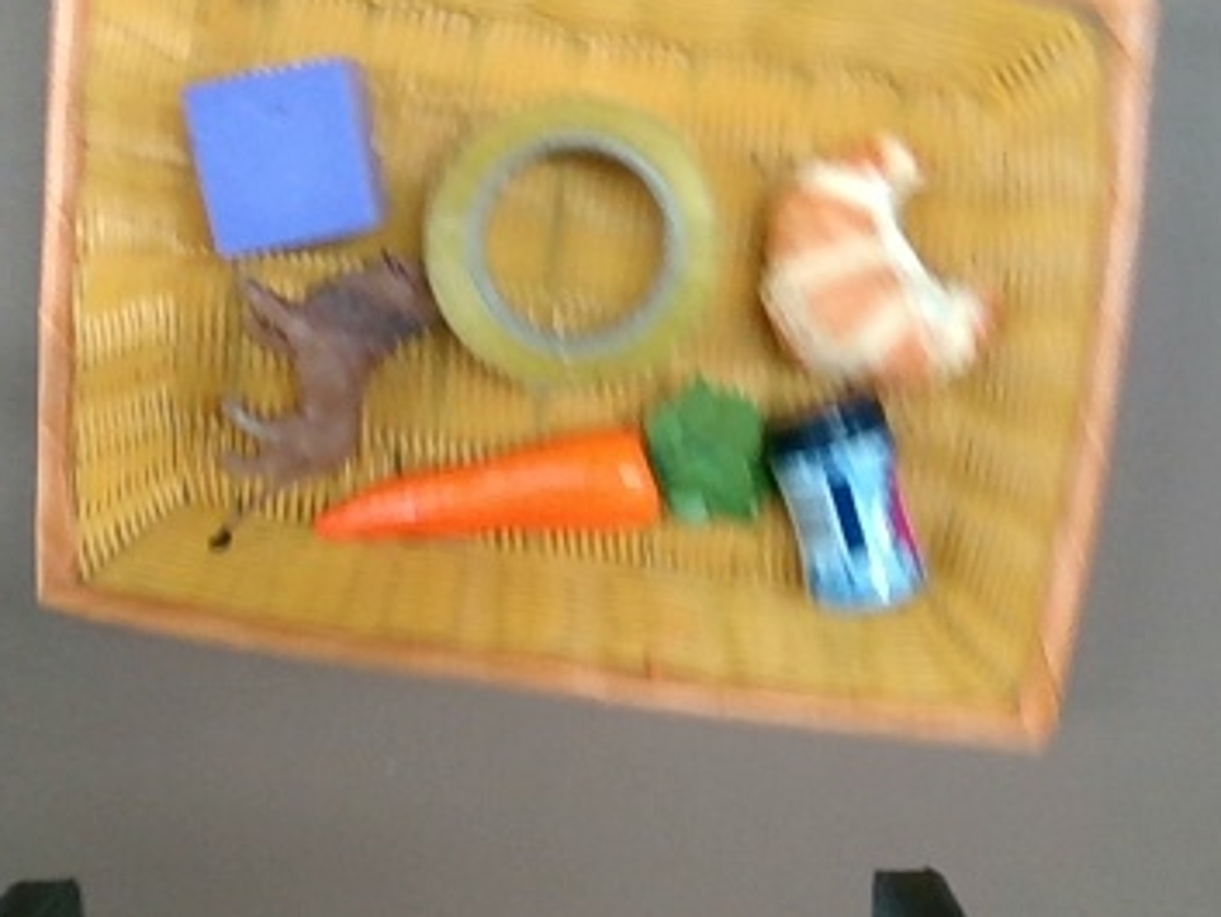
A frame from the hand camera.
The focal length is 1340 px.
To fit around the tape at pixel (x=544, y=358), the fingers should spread 0.111 meters.
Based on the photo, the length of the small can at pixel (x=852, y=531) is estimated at 0.078 meters.
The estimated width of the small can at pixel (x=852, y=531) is 0.043 meters.
